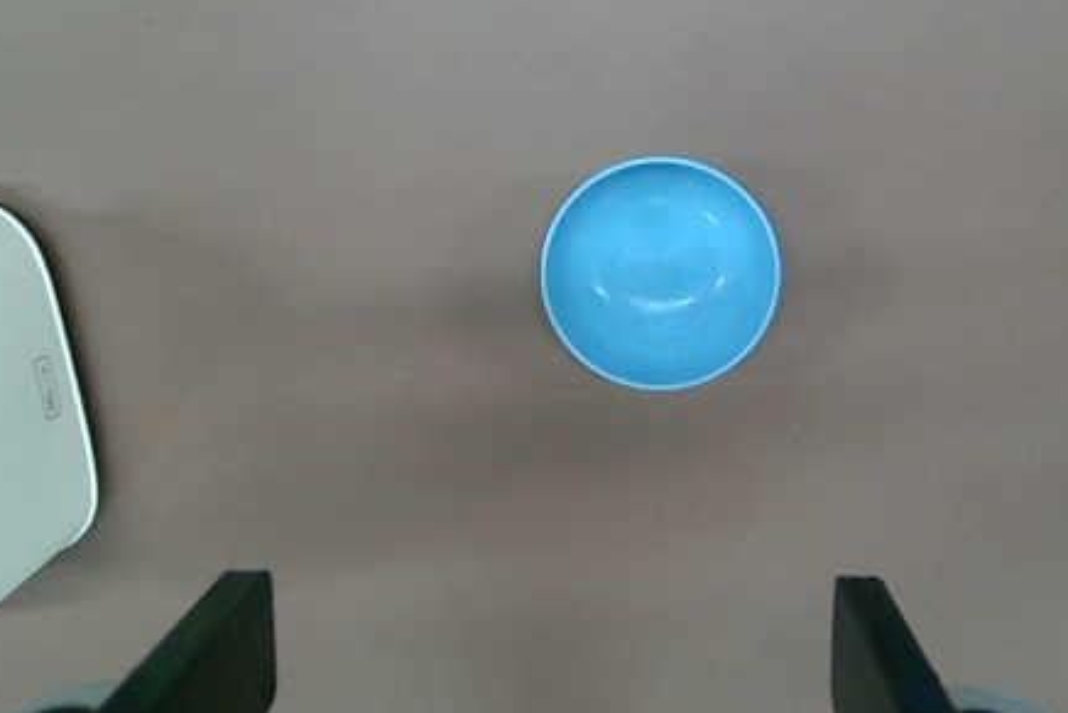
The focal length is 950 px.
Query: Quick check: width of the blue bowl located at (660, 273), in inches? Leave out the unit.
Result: 5.3
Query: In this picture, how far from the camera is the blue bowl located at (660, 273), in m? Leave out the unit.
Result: 0.570
